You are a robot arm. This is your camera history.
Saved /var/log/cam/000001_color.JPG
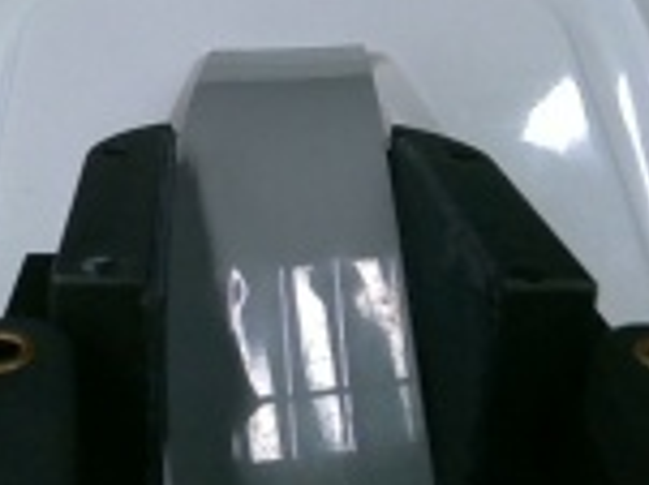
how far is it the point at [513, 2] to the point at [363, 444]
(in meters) about 0.119 metres
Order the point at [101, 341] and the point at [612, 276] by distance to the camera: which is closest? the point at [101, 341]
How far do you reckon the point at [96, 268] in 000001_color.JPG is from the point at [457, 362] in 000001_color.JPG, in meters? about 0.031 metres
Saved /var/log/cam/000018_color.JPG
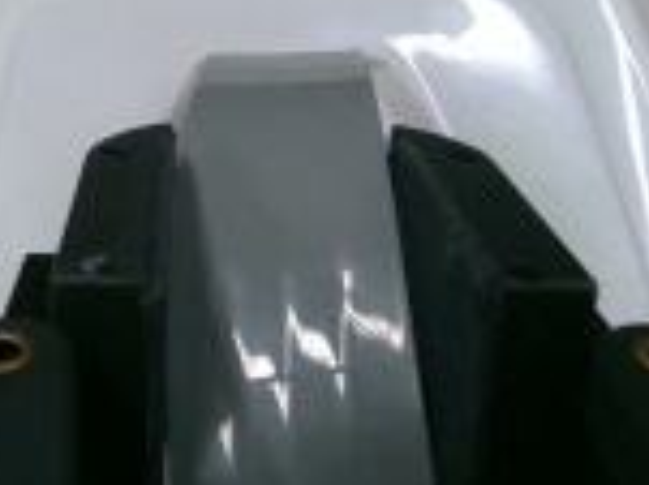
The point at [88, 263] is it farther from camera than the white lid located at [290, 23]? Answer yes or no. no
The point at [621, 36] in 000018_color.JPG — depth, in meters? about 0.180 metres
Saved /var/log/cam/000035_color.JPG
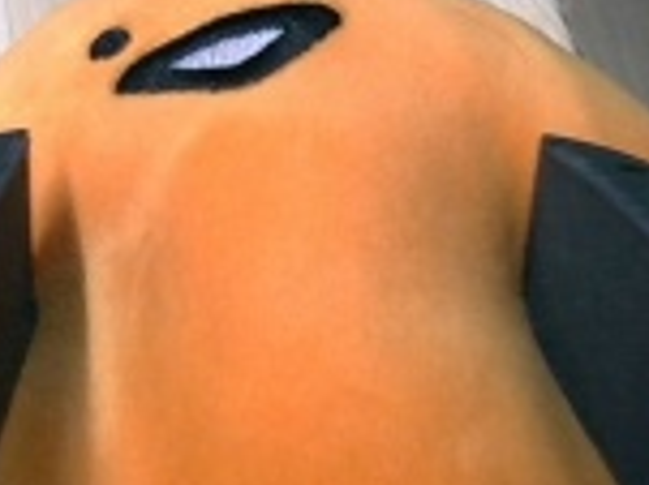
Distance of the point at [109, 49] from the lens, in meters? about 0.131 metres
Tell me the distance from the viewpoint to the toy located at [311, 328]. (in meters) about 0.093 metres
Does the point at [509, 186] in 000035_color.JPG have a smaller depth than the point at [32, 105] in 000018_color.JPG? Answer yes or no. yes
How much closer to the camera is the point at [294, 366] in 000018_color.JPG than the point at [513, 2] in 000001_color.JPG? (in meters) 0.095 metres
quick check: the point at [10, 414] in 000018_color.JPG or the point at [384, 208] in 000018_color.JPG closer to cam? the point at [10, 414] in 000018_color.JPG
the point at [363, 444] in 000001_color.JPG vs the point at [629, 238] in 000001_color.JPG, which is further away the point at [629, 238] in 000001_color.JPG
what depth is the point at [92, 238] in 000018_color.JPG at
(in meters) about 0.076 metres
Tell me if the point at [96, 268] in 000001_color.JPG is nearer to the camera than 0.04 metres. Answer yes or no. no
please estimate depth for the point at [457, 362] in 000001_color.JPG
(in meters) about 0.081 metres
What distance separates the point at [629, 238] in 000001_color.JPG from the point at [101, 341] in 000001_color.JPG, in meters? about 0.103 metres
